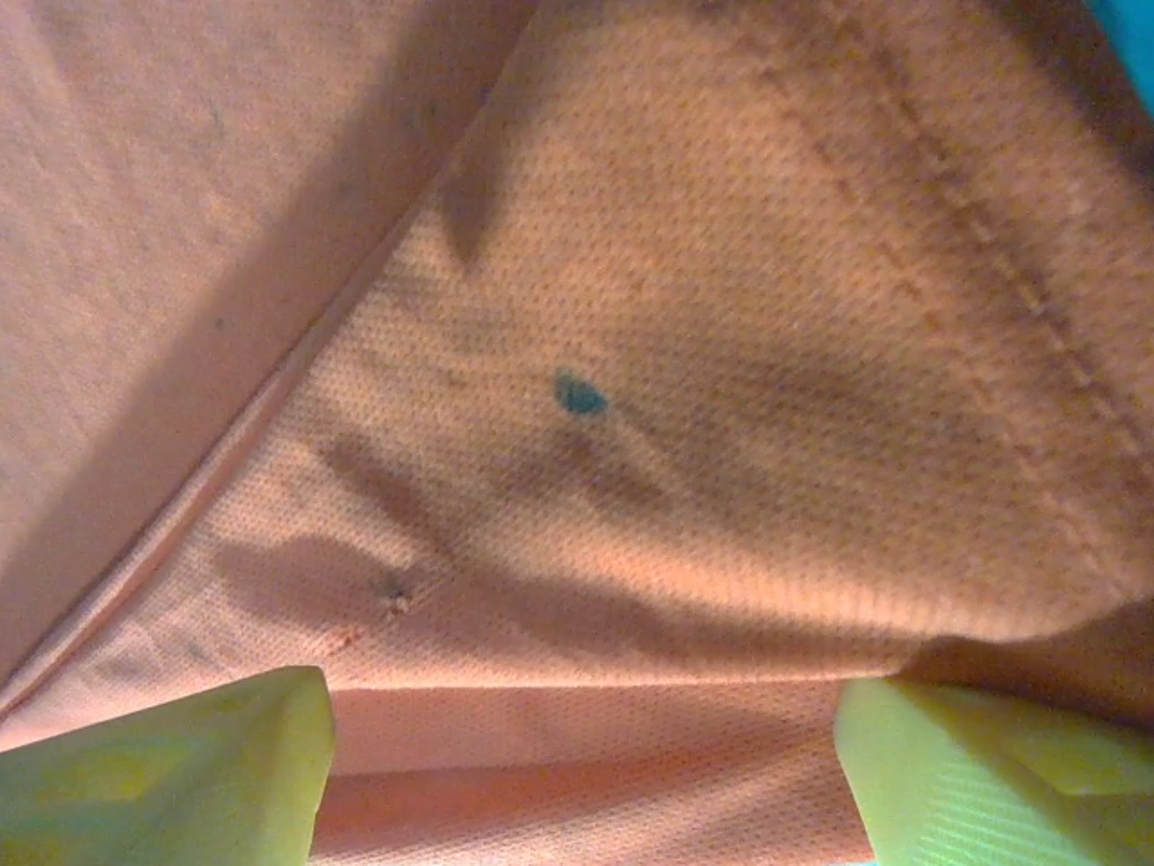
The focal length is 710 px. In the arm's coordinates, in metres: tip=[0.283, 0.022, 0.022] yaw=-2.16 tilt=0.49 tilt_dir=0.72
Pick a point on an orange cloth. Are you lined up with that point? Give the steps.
Orange cloth: pixel (832, 239)
Going straight down, the gripper lands at: (616, 666)
Offset right in the image ≈ 0.024 m
Offset up in the image ≈ 0.058 m
Image right, in the arm's axes = (cos(yaw), sin(yaw)) = (cos(-2.16), sin(-2.16)) = (-0.556, -0.831)
Image up, in the arm's axes = (-sin(yaw), cos(yaw)) = (0.831, -0.556)
Move = offset right × image right + offset up × image up = 0.024 × (-0.556, -0.831) + 0.058 × (0.831, -0.556) = (0.035, -0.052) m
New position = tip + move = (0.283, 0.022) + (0.035, -0.052) = (0.318, -0.030) m
Distance to move = √(0.035² + (-0.052)²) = 0.063 m
Lined up (within 0.02 m)? 0.063 ≥ 0.02, so no
